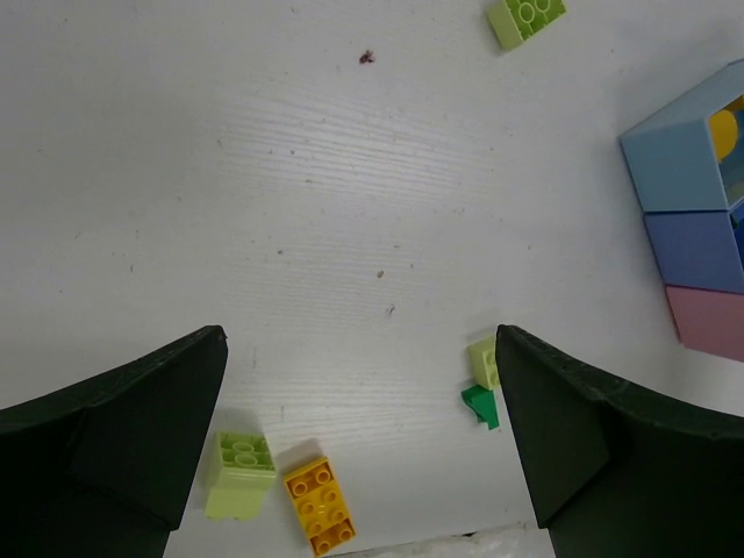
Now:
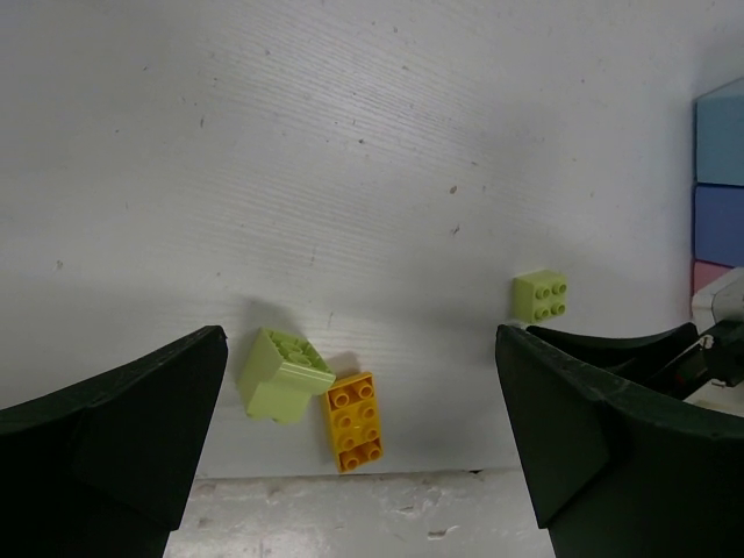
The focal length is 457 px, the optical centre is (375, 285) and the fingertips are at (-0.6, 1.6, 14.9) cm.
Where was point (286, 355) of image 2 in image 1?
[232, 458]
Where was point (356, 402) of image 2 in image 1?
[315, 489]
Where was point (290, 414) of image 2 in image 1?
[249, 511]
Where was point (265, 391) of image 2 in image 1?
[219, 494]
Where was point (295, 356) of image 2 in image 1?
[242, 457]
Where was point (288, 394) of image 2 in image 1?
[243, 493]
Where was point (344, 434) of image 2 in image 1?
[310, 520]
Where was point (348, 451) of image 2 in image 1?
[318, 535]
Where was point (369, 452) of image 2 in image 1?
[339, 534]
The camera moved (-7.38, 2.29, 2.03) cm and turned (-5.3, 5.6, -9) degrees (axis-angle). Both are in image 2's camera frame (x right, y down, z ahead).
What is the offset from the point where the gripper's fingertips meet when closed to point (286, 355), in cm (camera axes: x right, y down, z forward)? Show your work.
Match in image 1: (232, 458)
Lens distortion: small
Corrected for the turn = (232, 458) rotated by (5.3, -5.6, 9) degrees = (164, 389)
Parallax in x = 164 - 286 = -122 px
Pixels from centre = 164 - 375 = -211 px
Depth = (focal length * move right - pixels from centre * move ahead) / parallax = (457 * (-7.38) - (-211) * 2.03) / (-122) = (-3372.66 - (-428.33)) / (-122) = -2944.33 / (-122) = 24.1 cm
Right of the camera = (x - centre x) * depth / focal length = (286 - 375) * 24.1 / 457 = -4.7 cm
Down from the camera = (y - centre y) * depth / focal length = (355 - 285) * 24.1 / 457 = 3.7 cm
Offset = (right, down, depth) - fingertips = (-4.7, 3.7, 24.1) - (-0.6, 1.6, 14.9) = (-4.1, 2.1, 9.2) cm
Between the fingers? no
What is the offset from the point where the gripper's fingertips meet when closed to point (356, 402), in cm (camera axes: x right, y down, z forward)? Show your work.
Match in image 1: (315, 489)
Lens distortion: small
Corrected for the turn = (315, 489) rotated by (5.3, -5.6, 9) degrees = (244, 429)
Parallax in x = 244 - 356 = -112 px
Pixels from centre = 244 - 375 = -131 px
Depth = (focal length * move right - pixels from centre * move ahead) / parallax = (457 * (-7.38) - (-131) * 2.03) / (-112) = (-3372.66 - (-265.93)) / (-112) = -3106.73 / (-112) = 27.7 cm
Right of the camera = (x - centre x) * depth / focal length = (356 - 375) * 27.7 / 457 = -1.2 cm
Down from the camera = (y - centre y) * depth / focal length = (402 - 285) * 27.7 / 457 = 7.1 cm
Offset = (right, down, depth) - fingertips = (-1.2, 7.1, 27.7) - (-0.6, 1.6, 14.9) = (-0.6, 5.5, 12.8) cm
Between the fingers? no
